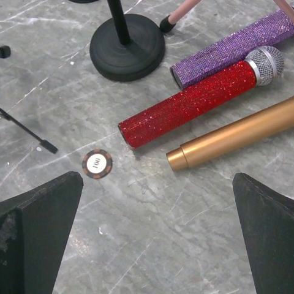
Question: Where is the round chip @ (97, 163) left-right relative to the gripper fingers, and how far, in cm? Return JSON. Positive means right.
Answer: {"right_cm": -8.4}

